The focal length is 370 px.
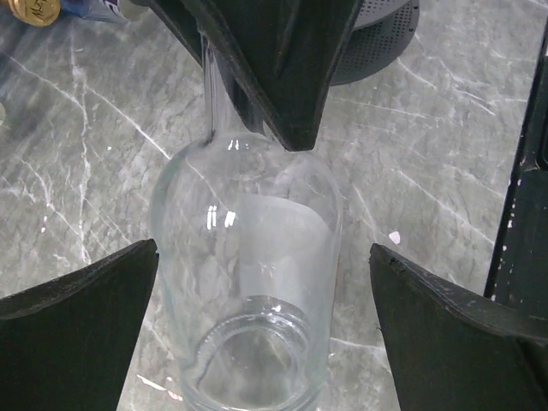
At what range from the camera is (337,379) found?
0.26 m

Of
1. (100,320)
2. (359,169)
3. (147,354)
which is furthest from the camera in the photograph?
(359,169)

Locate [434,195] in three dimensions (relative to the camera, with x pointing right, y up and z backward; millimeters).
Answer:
(132, 8, -302)

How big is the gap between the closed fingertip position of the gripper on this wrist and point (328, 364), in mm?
156

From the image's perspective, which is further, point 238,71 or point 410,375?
point 238,71

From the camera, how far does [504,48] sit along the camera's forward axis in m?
0.35

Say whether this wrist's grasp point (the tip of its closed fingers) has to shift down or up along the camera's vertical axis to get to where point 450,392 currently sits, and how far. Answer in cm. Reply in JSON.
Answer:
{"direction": "down", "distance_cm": 2.3}

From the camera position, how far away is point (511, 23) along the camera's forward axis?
35.6 cm

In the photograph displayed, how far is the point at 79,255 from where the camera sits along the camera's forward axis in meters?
0.32

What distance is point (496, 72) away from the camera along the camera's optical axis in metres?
0.34

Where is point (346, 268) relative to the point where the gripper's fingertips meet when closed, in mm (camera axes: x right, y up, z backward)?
(61, -31, -139)

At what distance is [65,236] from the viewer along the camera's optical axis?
0.33m

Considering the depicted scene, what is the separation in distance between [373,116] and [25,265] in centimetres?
33.5

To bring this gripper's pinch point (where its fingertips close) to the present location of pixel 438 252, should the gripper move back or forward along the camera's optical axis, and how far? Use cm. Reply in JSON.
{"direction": "forward", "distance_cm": 13.6}

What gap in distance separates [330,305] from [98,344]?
0.20m

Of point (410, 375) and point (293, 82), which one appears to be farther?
point (293, 82)

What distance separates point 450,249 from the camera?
28.5 centimetres

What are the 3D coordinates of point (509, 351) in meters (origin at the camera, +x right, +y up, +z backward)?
(0.039, -0.024, -0.060)

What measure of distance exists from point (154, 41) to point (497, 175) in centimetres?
36.2

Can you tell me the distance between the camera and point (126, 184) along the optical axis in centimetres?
33.8

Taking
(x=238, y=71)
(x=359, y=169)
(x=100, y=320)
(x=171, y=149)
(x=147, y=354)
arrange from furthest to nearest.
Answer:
1. (x=171, y=149)
2. (x=359, y=169)
3. (x=147, y=354)
4. (x=238, y=71)
5. (x=100, y=320)

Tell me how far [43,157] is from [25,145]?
0.092 ft

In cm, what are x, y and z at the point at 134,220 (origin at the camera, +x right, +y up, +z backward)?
(-12.2, -1.3, -32.4)

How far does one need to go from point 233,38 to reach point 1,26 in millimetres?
471

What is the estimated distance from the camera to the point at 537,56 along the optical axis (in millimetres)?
340

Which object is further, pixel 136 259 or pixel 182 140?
pixel 182 140

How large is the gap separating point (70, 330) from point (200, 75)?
1.080 ft
